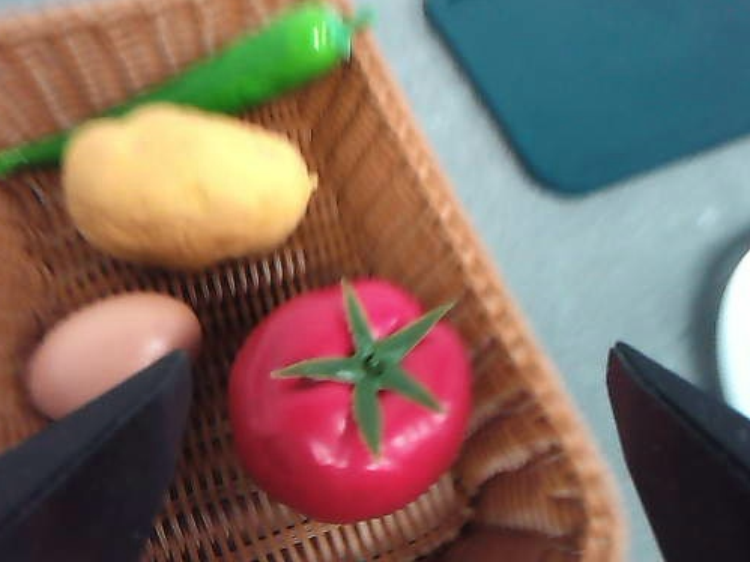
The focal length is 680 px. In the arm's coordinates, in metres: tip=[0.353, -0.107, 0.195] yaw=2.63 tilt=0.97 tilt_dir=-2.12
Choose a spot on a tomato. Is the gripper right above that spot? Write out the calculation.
Tomato: at (350, 400)
Where the gripper would land: (389, 493)
Error right in the picture: about -0.012 m
Error up in the picture: about 0.024 m
Picture right, in the arm's axes = (cos(yaw), sin(yaw)) = (cos(2.63), sin(2.63)) = (-0.872, 0.490)
Picture up, in the arm's axes = (-sin(yaw), cos(yaw)) = (-0.490, -0.872)
Move = error right * picture right + error up * picture up = -0.012 * (-0.872, 0.490) + 0.024 * (-0.490, -0.872) = (-0.001, -0.027) m
Target = tip + move = (0.353, -0.107) + (-0.001, -0.027) = (0.352, -0.134) m
Distance to move = sqrt((-0.001)^2 + (-0.027)^2) = 0.027 m
Lined up (within 0.02 m)? 0.027 >= 0.02, so no
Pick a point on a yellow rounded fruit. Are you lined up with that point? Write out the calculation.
Yellow rounded fruit: at (181, 184)
Where the gripper would land: (389, 493)
Error right in the picture: about -0.079 m
Error up in the picture: about 0.106 m
Picture right, in the arm's axes = (cos(yaw), sin(yaw)) = (cos(2.63), sin(2.63)) = (-0.872, 0.490)
Picture up, in the arm's axes = (-sin(yaw), cos(yaw)) = (-0.490, -0.872)
Move = error right * picture right + error up * picture up = -0.079 * (-0.872, 0.490) + 0.106 * (-0.490, -0.872) = (0.017, -0.131) m
Target = tip + move = (0.353, -0.107) + (0.017, -0.131) = (0.370, -0.238) m
Distance to move = sqrt(0.017^2 + (-0.131)^2) = 0.132 m
Lined up (within 0.02 m)? 0.132 >= 0.02, so no
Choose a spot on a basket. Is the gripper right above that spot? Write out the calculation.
Basket: at (406, 187)
Where the gripper would land: (389, 493)
Error right in the picture: about 0.006 m
Error up in the picture: about 0.118 m
Picture right, in the arm's axes = (cos(yaw), sin(yaw)) = (cos(2.63), sin(2.63)) = (-0.872, 0.490)
Picture up, in the arm's axes = (-sin(yaw), cos(yaw)) = (-0.490, -0.872)
Move = error right * picture right + error up * picture up = 0.006 * (-0.872, 0.490) + 0.118 * (-0.490, -0.872) = (-0.063, -0.100) m
Target = tip + move = (0.353, -0.107) + (-0.063, -0.100) = (0.290, -0.207) m
Distance to move = sqrt((-0.063)^2 + (-0.100)^2) = 0.118 m
Lined up (within 0.02 m)? 0.118 >= 0.02, so no
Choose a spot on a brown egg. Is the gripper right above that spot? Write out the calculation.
Brown egg: at (105, 349)
Where the gripper would land: (389, 493)
Error right in the picture: about -0.099 m
Error up in the picture: about 0.050 m
Picture right, in the arm's axes = (cos(yaw), sin(yaw)) = (cos(2.63), sin(2.63)) = (-0.872, 0.490)
Picture up, in the arm's axes = (-sin(yaw), cos(yaw)) = (-0.490, -0.872)
Move = error right * picture right + error up * picture up = -0.099 * (-0.872, 0.490) + 0.050 * (-0.490, -0.872) = (0.062, -0.092) m
Target = tip + move = (0.353, -0.107) + (0.062, -0.092) = (0.415, -0.199) m
Distance to move = sqrt(0.062^2 + (-0.092)^2) = 0.111 m
Lined up (within 0.02 m)? 0.111 >= 0.02, so no
